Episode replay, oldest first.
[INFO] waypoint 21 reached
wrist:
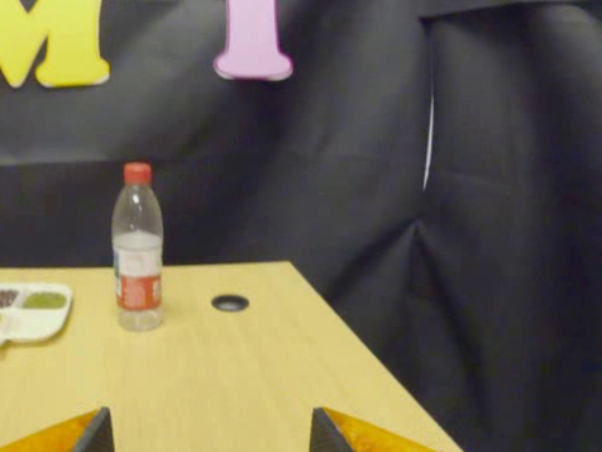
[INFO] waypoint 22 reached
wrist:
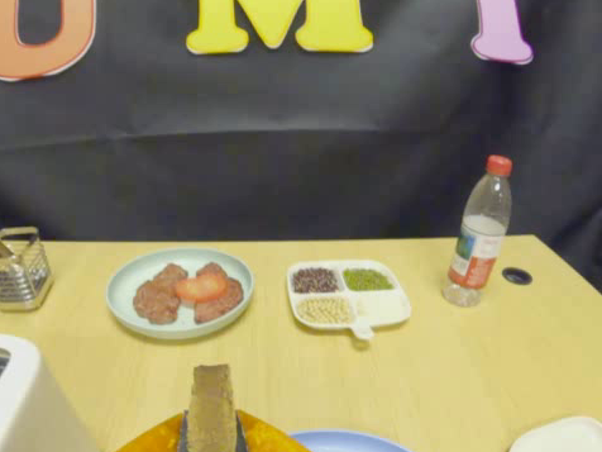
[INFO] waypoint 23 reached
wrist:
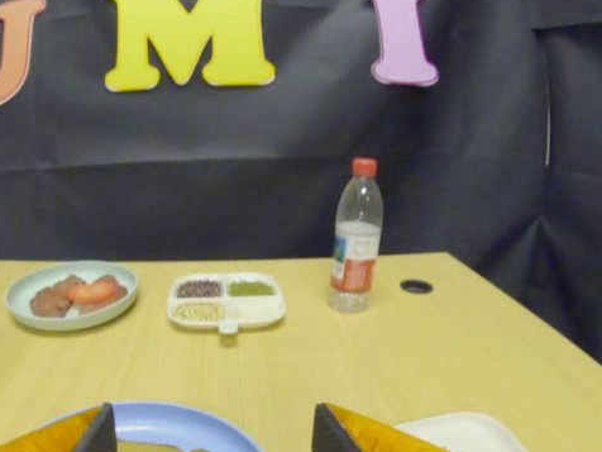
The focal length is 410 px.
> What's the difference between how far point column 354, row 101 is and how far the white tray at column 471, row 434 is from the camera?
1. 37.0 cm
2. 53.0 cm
2. 53.0 cm
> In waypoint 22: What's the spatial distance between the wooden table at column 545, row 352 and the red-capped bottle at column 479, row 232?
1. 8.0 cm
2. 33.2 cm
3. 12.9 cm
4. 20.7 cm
4. 20.7 cm
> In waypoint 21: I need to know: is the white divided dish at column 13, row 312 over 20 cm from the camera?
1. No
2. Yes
2. Yes
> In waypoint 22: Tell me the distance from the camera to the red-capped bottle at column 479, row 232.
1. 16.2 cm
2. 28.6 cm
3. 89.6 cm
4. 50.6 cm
4. 50.6 cm
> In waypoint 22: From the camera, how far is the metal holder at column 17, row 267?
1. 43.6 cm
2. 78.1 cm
1. 43.6 cm
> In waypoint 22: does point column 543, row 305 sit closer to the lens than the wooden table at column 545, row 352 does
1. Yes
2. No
2. No
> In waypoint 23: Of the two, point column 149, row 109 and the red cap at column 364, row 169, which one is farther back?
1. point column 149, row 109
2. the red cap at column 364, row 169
1. point column 149, row 109
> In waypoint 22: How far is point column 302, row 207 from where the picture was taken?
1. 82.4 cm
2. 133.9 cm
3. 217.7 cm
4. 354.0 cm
1. 82.4 cm
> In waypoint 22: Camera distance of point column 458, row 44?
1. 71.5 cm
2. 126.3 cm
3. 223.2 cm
1. 71.5 cm
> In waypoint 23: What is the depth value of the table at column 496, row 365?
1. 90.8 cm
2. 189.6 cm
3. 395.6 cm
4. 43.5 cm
4. 43.5 cm
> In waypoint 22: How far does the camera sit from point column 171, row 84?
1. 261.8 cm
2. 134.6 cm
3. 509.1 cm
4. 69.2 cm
4. 69.2 cm
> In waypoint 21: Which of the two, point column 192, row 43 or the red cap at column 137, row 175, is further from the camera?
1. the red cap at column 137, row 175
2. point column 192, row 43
2. point column 192, row 43
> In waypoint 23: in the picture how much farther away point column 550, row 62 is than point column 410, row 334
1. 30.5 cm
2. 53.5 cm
1. 30.5 cm
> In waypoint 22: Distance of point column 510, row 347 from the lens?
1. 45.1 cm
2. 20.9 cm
1. 45.1 cm
